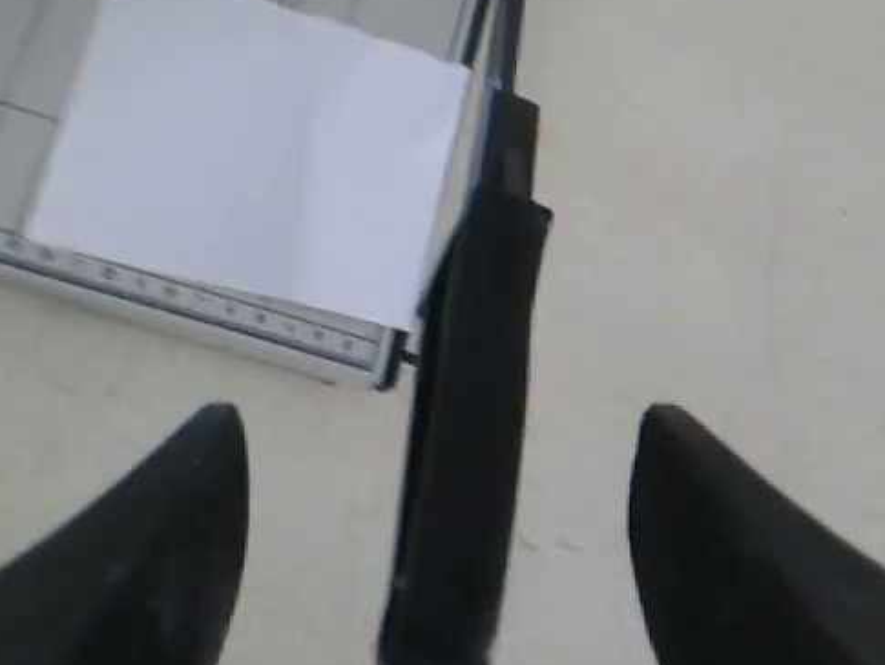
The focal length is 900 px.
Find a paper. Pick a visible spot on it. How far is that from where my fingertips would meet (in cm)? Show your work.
Where the fingertips would meet: pixel (444, 471), depth: about 12.1 cm
Paper: pixel (256, 147), depth: about 31.8 cm
Ahead = object depth - fingertip depth = 31.8 - 12.1 = 19.7 cm
Right of the fingertips: about -6.6 cm
Down from the fingertips: about -5.8 cm
Straight-line distance = sqrt(ahead^2 + right^2 + down^2) = sqrt(19.7^2 + (-6.6)^2 + (-5.8)^2) = 21.6 cm
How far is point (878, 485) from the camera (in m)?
0.37
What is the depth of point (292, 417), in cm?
33.4
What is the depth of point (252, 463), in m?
0.33
